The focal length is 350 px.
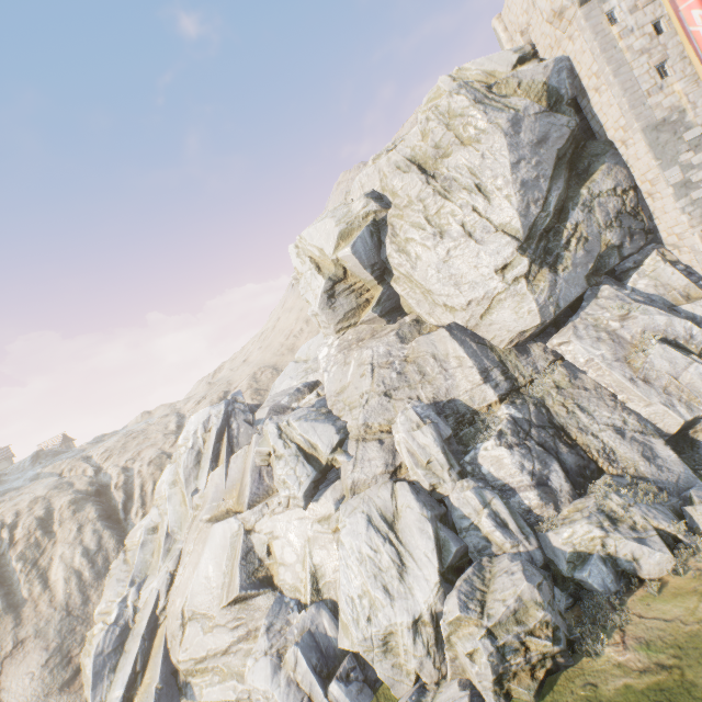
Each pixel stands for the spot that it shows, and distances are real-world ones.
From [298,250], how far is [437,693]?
26242mm

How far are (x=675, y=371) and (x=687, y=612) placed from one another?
9.61 meters

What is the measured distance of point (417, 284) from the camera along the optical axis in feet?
70.5

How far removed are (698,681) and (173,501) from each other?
25353 mm

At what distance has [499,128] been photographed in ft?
58.6

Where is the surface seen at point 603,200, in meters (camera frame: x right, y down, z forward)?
(13.13, -7.84, 18.23)

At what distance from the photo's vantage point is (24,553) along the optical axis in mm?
25172

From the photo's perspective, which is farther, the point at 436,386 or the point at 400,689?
the point at 436,386

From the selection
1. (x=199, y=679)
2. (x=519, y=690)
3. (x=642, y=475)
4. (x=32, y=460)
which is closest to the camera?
(x=519, y=690)

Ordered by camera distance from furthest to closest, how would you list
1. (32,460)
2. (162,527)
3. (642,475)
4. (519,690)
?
(32,460)
(162,527)
(642,475)
(519,690)

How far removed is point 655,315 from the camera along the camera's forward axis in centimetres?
1592

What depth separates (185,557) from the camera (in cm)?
1938

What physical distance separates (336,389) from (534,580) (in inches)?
553

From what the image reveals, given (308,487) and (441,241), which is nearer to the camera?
(308,487)

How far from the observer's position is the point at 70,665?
17.9 m

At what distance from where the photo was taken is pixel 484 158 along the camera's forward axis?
18.3m

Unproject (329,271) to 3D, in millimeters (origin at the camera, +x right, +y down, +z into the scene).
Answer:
(-1498, -5568, 24578)

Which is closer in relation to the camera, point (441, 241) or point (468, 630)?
point (468, 630)

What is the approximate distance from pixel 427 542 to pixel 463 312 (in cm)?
1198

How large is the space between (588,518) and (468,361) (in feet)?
27.4

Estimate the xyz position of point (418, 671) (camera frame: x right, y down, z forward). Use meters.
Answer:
(2.25, 10.68, 11.69)

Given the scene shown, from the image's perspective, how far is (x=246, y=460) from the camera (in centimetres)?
2189

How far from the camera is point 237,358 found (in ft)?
232
